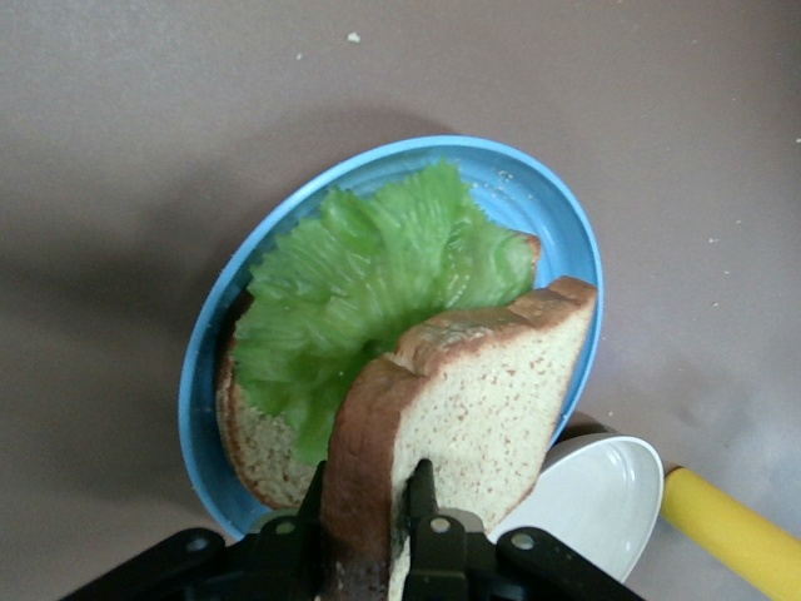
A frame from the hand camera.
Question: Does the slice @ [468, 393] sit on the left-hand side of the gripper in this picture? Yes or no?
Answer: no

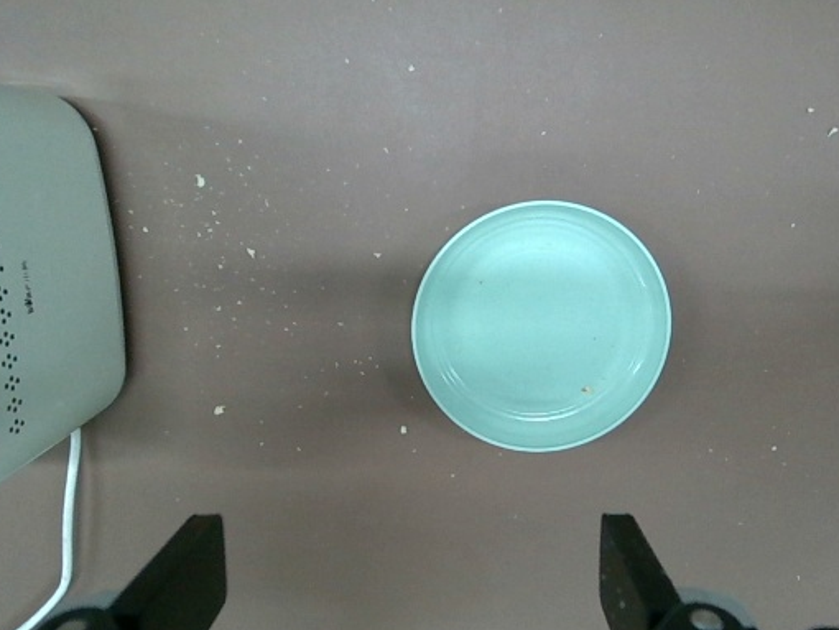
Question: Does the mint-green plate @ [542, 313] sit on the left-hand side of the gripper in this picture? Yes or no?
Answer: no

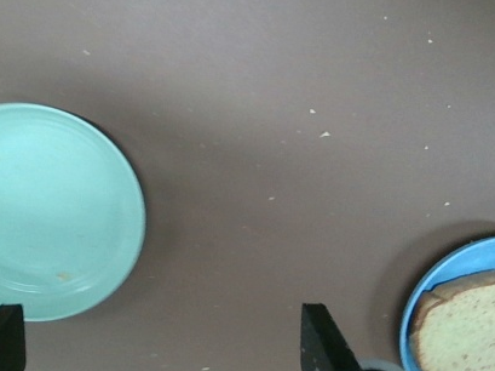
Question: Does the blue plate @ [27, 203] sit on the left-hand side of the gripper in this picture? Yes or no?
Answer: yes

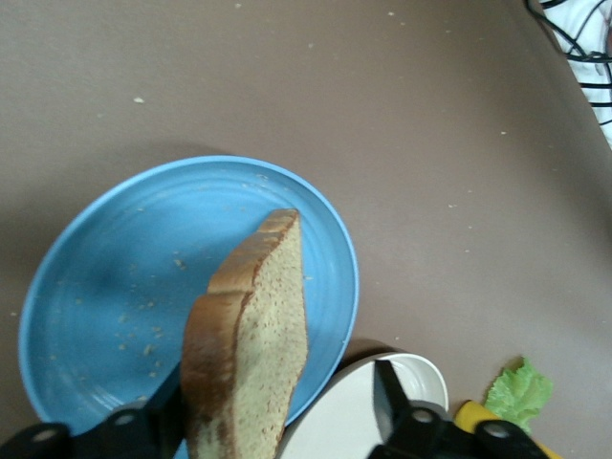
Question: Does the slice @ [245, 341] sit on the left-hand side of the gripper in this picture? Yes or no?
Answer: yes

